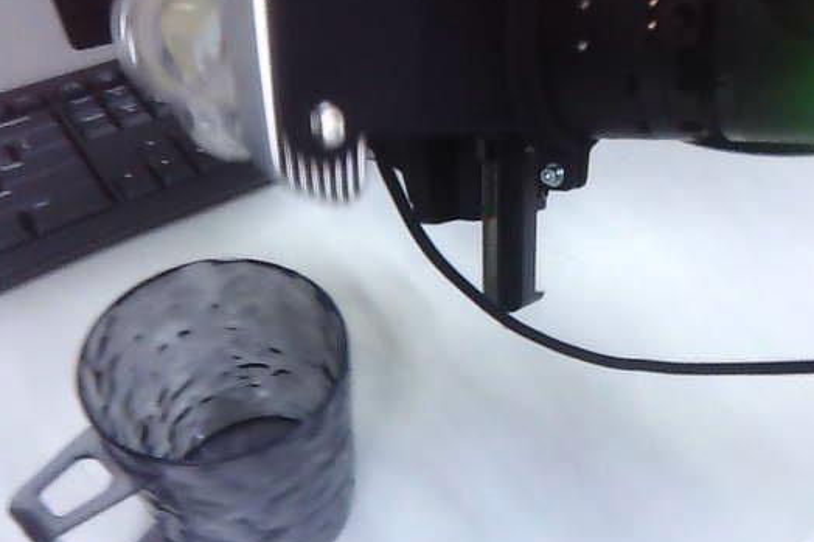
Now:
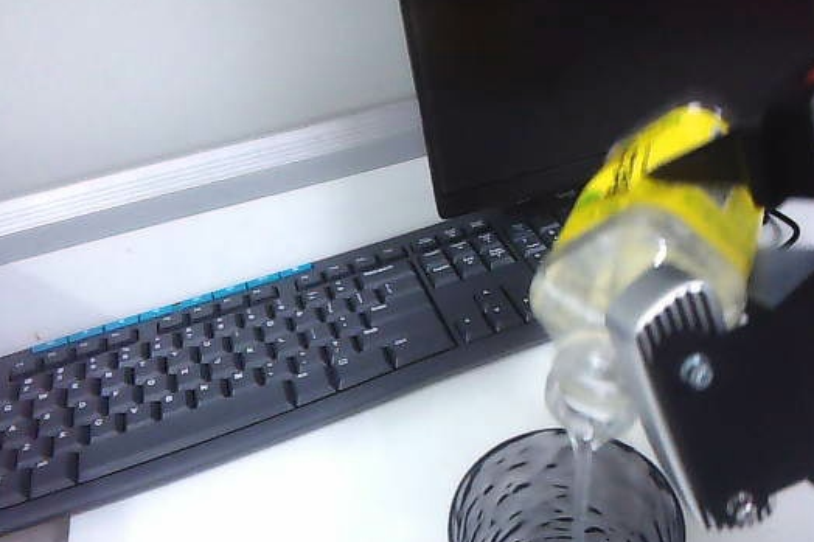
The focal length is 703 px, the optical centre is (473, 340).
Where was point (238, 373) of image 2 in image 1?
out of view
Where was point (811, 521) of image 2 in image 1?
[493, 340]
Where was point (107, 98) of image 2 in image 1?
out of view
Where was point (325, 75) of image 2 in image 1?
out of view
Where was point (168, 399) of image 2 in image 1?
out of view
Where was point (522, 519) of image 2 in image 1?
[196, 371]
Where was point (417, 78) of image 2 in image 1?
out of view
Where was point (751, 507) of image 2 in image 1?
moved
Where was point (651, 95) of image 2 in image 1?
out of view
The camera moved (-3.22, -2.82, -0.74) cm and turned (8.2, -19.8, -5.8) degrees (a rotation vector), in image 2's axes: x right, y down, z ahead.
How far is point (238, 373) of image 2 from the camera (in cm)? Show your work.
Same point in image 1: out of view, so can't triangulate
Depth ~ 41.0 cm
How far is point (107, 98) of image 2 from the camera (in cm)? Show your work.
Same point in image 1: out of view, so can't triangulate
Depth ~ 40.9 cm
